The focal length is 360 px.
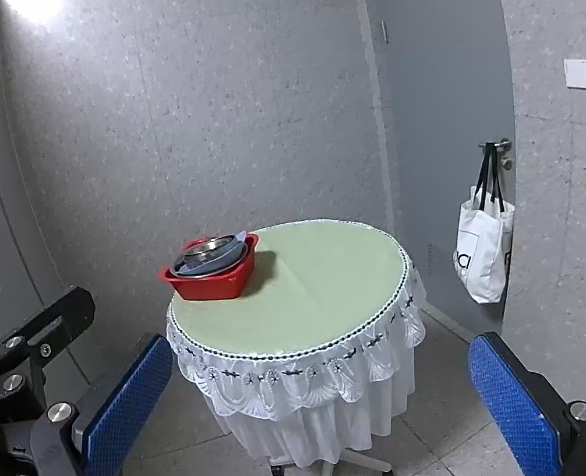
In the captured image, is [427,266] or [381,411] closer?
[381,411]

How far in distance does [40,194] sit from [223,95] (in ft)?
3.28

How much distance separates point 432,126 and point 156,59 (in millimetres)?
1316

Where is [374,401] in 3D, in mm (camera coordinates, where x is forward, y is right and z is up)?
(733, 178, -368)

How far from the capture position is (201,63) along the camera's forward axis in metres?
1.47

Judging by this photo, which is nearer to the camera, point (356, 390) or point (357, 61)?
point (356, 390)

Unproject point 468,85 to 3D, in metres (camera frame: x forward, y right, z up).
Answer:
(1.222, 0.693, 0.615)

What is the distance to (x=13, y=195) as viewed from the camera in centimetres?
120.6

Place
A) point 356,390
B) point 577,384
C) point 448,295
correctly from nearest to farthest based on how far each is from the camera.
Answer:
point 356,390 → point 577,384 → point 448,295

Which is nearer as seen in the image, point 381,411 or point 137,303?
point 381,411

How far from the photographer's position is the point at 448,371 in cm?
156.4

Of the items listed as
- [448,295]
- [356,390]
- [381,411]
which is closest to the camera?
[356,390]

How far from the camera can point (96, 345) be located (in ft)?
5.55

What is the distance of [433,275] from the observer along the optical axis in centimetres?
192.6

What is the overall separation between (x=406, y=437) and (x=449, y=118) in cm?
138.6

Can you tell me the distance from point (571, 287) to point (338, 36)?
1581 millimetres

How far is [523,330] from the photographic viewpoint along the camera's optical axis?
1.25 meters

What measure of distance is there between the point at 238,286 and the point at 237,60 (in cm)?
118.9

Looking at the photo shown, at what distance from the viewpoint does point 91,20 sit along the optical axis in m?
1.21

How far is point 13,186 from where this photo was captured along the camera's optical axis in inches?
47.86

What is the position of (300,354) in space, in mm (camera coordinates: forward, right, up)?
(615, 11, -207)

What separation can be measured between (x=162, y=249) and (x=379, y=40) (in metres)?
1.55

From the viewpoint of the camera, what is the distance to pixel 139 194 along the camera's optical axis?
5.158ft
